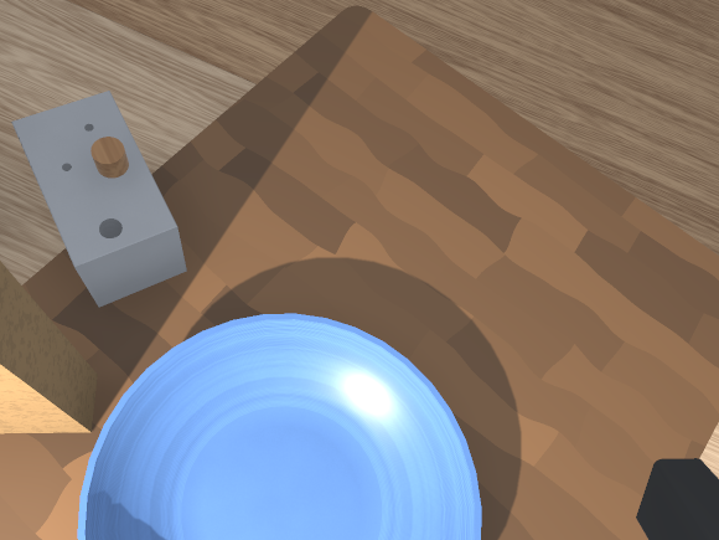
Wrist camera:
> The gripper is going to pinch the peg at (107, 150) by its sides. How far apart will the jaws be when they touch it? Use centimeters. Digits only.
1.5
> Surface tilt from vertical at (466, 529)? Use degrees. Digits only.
34
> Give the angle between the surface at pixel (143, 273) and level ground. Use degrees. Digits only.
90
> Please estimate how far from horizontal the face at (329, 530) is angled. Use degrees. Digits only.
0
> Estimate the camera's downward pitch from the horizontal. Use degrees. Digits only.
64
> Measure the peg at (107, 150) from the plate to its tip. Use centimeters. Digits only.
1.2
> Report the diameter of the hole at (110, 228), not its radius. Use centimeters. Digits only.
1.1
